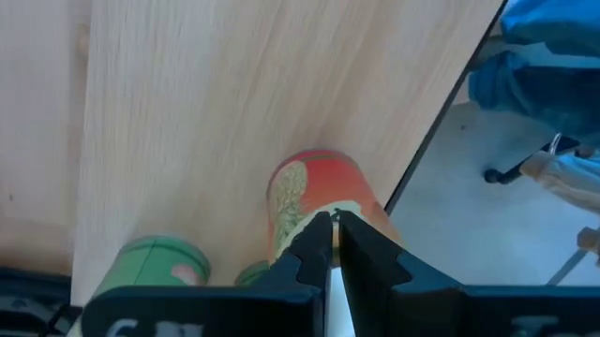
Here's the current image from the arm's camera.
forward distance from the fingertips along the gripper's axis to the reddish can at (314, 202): 3.2 centimetres
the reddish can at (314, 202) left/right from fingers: left: 0.5 centimetres
